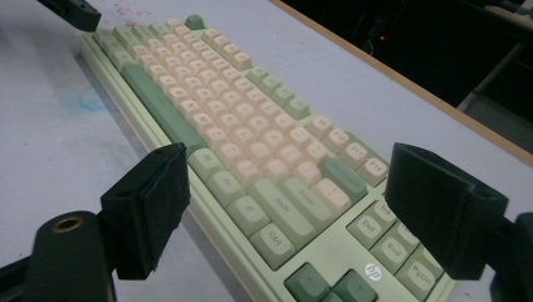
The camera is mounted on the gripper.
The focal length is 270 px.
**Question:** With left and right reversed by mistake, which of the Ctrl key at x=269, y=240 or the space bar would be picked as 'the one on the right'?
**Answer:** the space bar

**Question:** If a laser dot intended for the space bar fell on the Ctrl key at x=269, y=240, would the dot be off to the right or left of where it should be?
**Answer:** right

